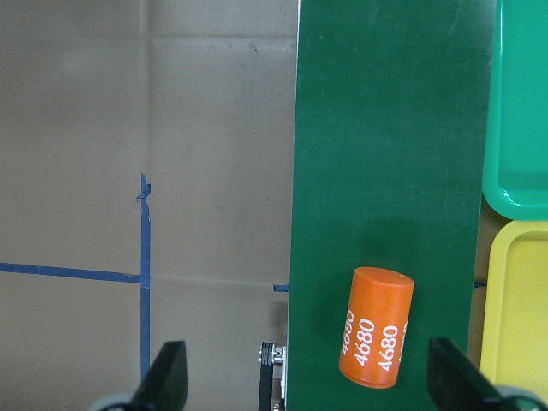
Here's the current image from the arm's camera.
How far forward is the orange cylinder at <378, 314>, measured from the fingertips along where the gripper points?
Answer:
About 13.0 centimeters along the axis.
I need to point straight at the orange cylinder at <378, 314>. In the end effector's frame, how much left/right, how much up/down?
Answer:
The gripper should go 6.3 centimeters to the right and 3.4 centimeters down.
